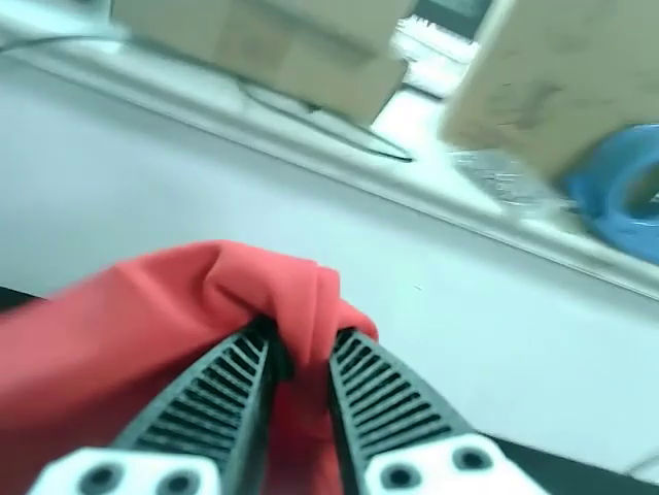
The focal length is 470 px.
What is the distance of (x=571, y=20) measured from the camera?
14.28 inches

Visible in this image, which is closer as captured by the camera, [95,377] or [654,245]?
[95,377]

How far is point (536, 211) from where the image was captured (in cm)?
39.3

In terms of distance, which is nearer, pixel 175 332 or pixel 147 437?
pixel 147 437

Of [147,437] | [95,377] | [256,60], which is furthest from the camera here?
[256,60]

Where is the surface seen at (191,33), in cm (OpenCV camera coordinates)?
(-9.5, -14.8, 33.7)

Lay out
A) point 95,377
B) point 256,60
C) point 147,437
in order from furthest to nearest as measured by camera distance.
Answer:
point 256,60 > point 95,377 > point 147,437

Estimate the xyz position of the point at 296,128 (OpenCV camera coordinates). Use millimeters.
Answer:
(-20, -81, 341)

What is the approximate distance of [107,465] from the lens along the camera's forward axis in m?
0.07

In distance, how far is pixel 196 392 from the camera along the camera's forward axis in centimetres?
9.4

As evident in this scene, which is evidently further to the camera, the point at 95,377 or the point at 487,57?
the point at 487,57

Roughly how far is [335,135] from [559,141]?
0.683ft

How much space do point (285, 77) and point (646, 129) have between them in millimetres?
291

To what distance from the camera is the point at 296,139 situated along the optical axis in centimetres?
33.7

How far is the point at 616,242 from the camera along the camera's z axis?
0.40m

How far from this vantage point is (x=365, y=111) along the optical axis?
36.6cm

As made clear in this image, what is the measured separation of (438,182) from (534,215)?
91 mm

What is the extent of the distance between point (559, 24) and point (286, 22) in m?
0.21

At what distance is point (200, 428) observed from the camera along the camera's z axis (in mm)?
88

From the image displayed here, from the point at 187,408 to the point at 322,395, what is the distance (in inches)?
1.53

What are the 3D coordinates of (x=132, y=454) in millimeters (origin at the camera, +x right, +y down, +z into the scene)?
(-31, 35, 76)

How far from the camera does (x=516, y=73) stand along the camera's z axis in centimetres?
38.9

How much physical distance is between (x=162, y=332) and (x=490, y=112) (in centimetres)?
36.7
